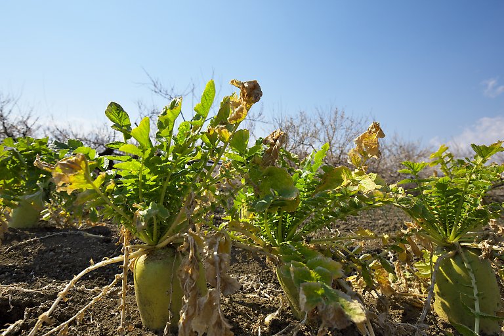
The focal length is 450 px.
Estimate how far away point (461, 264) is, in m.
0.782
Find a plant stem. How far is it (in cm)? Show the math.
Position in the image: (474, 288)
Edges: (458, 243), (479, 333)
Size in the image = sqrt((479 - 458)^2 + (333 - 243)^2) = 92 px
Actual size ≈ 15.3 cm
Distance = focal length * actual size / size in the image = 450 * 15.3 / 92 = 74.8 cm
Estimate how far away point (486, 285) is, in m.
0.767
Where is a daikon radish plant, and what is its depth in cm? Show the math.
Position in the image: (164, 202)
Edges: (158, 330), (174, 100)
Size in the image = sqrt((174 - 158)^2 + (330 - 100)^2) = 231 px
Actual size ≈ 32.6 cm
Distance = focal length * actual size / size in the image = 450 * 32.6 / 231 = 63.5 cm
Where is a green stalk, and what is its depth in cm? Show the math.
Position in the image: (332, 221)
Edges: (286, 238), (384, 203)
Size in the image = sqrt((384 - 286)^2 + (238 - 203)^2) = 104 px
Actual size ≈ 17.0 cm
Distance = focal length * actual size / size in the image = 450 * 17.0 / 104 = 73.6 cm
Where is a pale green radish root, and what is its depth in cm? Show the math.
Position in the image: (158, 288)
Edges: (158, 249), (159, 330)
Size in the image = sqrt((159 - 158)^2 + (330 - 249)^2) = 81 px
Actual size ≈ 11.6 cm
Distance = focal length * actual size / size in the image = 450 * 11.6 / 81 = 64.4 cm
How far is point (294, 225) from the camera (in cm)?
72.0
